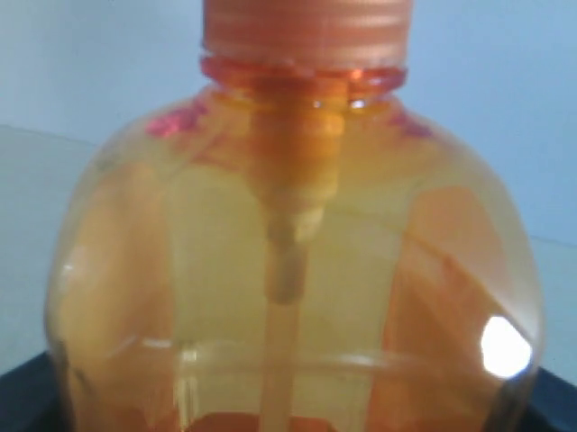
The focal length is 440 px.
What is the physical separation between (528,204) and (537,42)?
0.614ft

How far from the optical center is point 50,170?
50.6 cm

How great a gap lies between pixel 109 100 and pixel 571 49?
495 millimetres

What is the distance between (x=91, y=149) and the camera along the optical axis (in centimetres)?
55.8

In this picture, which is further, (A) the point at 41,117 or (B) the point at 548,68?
(A) the point at 41,117

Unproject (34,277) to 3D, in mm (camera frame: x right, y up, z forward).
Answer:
(-200, -64, 356)

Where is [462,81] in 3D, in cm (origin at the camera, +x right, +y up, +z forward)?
(18.4, 12.2, 46.8)

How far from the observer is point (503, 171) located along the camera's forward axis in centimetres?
51.2

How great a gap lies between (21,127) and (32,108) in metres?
0.035

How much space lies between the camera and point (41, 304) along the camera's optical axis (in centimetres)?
33.3

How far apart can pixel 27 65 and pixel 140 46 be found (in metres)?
0.140

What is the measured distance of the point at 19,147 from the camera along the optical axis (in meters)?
0.535

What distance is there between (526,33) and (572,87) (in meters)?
0.077

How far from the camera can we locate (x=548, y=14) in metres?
0.428

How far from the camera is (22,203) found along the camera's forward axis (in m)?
0.443

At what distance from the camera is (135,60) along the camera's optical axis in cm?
49.6

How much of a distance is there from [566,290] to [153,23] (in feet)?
1.712

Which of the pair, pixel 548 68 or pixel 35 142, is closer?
pixel 548 68

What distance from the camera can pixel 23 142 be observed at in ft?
1.792

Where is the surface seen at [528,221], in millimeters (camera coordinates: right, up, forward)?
(291, -29, 540)
